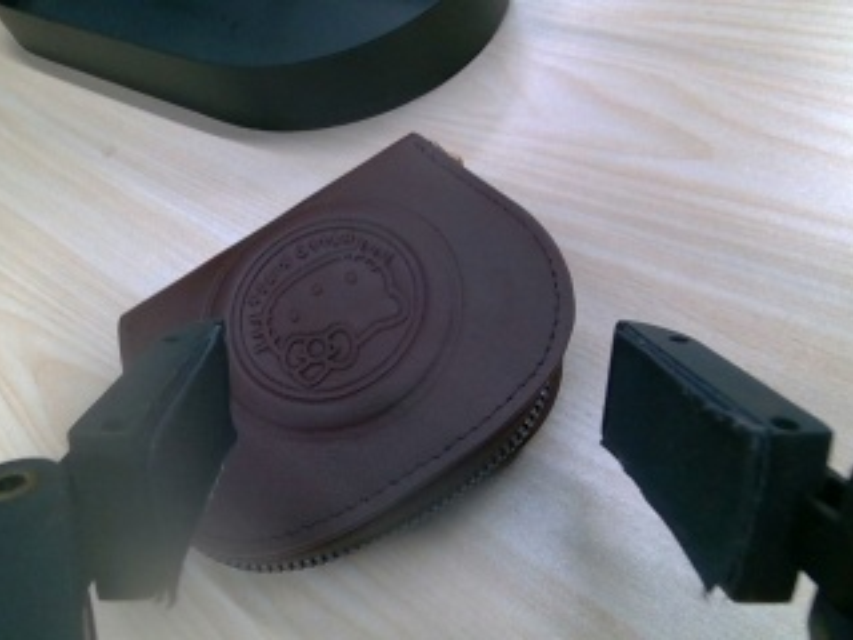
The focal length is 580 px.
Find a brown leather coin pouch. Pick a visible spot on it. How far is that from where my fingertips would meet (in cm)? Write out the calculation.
Where the fingertips would meet: at (412, 353), depth ~ 11.2 cm
Brown leather coin pouch: at (390, 300), depth ~ 13.6 cm
Ahead = object depth - fingertip depth = 13.6 - 11.2 = 2.4 cm
Right of the fingertips ~ -0.3 cm
Down from the fingertips ~ -1.1 cm
Straight-line distance = sqrt(ahead**2 + right**2 + down**2) = sqrt(2.4**2 + (-0.3)**2 + (-1.1)**2) = 2.7 cm
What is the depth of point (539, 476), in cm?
13.8
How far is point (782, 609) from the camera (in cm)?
9.3
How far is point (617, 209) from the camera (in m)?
0.17
